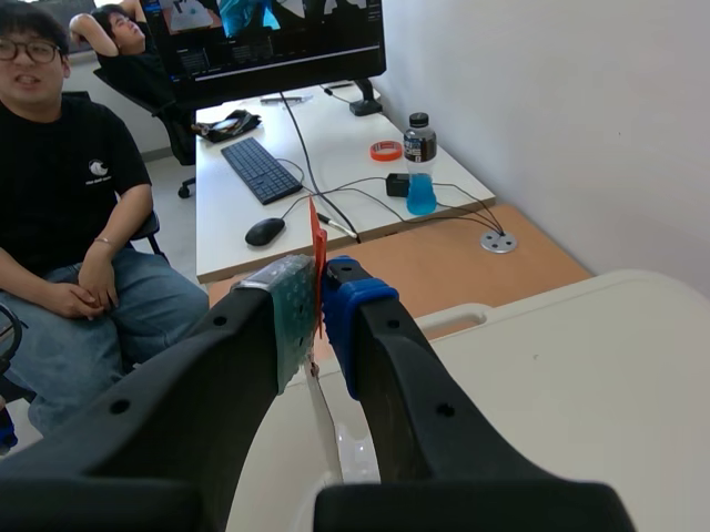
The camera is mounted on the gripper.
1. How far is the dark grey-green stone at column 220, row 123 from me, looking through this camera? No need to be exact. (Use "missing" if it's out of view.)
missing
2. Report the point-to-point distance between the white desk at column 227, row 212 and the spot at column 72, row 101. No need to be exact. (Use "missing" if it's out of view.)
52 centimetres
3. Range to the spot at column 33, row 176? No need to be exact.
106 centimetres
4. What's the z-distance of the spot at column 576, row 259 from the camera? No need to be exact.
84 centimetres
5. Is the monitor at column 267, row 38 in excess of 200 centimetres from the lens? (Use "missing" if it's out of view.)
no
